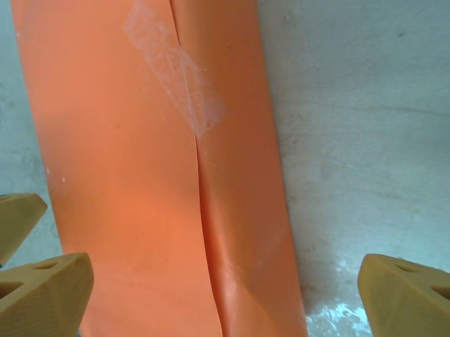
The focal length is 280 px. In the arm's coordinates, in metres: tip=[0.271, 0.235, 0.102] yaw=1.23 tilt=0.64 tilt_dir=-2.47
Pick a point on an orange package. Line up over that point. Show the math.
Orange package: at (149, 95)
Going straight down, the gripper lands at: (305, 204)
Error right in the image ≈ -0.051 m
Error up in the image ≈ 0.062 m
Image right, in the arm's axes = (cos(yaw), sin(yaw)) = (cos(1.23), sin(1.23)) = (0.334, 0.942)
Image up, in the arm's axes = (-sin(yaw), cos(yaw)) = (-0.942, 0.334)
Move = error right × image right + error up × image up = -0.051 × (0.334, 0.942) + 0.062 × (-0.942, 0.334) = (-0.075, -0.027) m
New position = tip + move = (0.271, 0.235) + (-0.075, -0.027) = (0.196, 0.208) m
Length of the move = √((-0.075)² + (-0.027)²) = 0.080 m
Already lined up (within 0.02 m)? 0.080 ≥ 0.02, so no
